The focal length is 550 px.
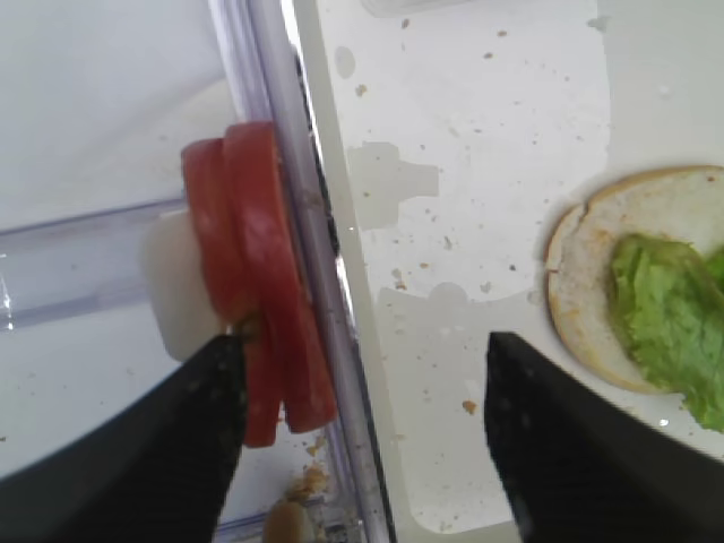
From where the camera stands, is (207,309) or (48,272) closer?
(207,309)

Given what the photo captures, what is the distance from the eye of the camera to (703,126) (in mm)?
201

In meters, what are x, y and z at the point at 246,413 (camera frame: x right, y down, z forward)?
(-0.026, 0.037, 0.121)

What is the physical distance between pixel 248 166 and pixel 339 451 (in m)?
0.139

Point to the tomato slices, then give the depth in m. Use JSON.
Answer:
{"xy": [255, 284], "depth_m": 0.143}

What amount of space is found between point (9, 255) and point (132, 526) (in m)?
0.160

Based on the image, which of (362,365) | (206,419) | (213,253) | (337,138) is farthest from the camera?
(362,365)

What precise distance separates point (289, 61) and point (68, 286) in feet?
0.362

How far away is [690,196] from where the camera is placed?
0.636 ft

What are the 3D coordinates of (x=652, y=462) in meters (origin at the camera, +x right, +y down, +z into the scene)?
(0.036, 0.027, 0.069)

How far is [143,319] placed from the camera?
0.667 feet

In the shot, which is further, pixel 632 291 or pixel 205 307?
pixel 632 291

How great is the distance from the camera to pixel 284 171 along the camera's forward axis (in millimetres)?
193

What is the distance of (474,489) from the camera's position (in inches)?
9.39

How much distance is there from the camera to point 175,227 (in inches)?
5.66

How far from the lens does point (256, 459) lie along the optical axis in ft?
0.739

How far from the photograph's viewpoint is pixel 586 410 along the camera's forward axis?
8.4cm

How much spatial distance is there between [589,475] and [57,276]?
18.5cm
